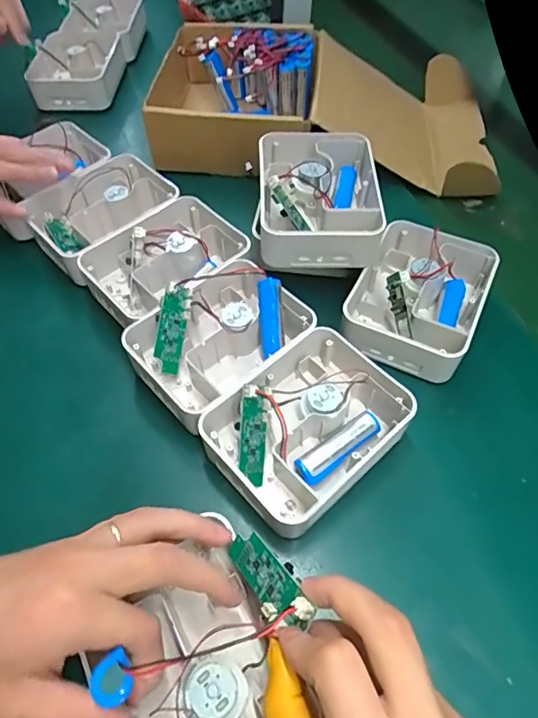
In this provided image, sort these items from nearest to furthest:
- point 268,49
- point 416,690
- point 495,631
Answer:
point 416,690 → point 495,631 → point 268,49

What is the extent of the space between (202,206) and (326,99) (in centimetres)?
19.4

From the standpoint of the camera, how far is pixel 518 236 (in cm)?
51.6

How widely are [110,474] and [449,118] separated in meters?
0.585

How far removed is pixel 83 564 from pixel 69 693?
0.053 m

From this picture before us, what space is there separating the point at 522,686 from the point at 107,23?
0.841 meters

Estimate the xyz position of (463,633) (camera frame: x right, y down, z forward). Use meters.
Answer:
(0.117, 0.165, 0.296)

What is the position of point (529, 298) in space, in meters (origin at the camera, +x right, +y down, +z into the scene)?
(0.244, -0.057, 0.463)

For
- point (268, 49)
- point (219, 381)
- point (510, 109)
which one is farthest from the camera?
point (510, 109)

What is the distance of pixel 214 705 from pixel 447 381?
273 mm

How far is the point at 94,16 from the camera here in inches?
27.86

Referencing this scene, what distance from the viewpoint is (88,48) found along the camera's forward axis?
2.042 ft

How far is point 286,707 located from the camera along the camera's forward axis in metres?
0.213

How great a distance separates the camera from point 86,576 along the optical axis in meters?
0.237

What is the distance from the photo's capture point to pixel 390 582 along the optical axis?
0.317 m

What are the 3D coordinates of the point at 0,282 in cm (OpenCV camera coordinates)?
(-25.2, -7.2, 46.4)

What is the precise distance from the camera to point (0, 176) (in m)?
0.442

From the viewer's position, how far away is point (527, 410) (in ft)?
1.256

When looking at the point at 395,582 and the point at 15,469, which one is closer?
the point at 395,582

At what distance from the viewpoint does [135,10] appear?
691 millimetres

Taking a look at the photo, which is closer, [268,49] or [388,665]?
[388,665]

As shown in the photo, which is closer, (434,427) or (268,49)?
(434,427)

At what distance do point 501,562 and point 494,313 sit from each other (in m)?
0.216
